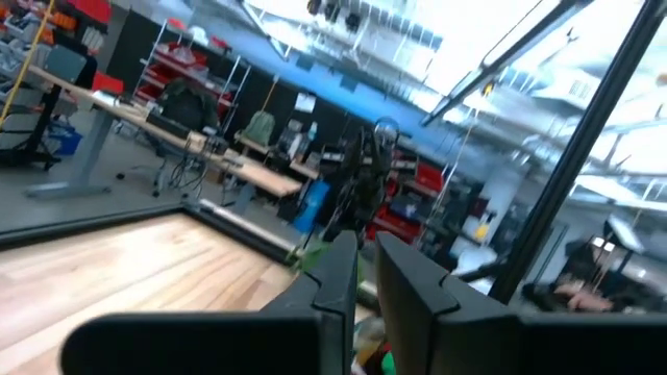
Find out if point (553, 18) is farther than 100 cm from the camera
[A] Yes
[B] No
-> A
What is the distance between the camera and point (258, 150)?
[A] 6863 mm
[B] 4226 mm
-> B
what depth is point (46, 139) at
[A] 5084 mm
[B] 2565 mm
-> B
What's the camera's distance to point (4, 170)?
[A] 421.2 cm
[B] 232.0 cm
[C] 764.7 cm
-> B
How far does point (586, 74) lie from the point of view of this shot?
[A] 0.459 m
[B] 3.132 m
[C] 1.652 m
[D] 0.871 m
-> B
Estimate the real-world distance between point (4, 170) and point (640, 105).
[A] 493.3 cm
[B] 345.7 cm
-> A
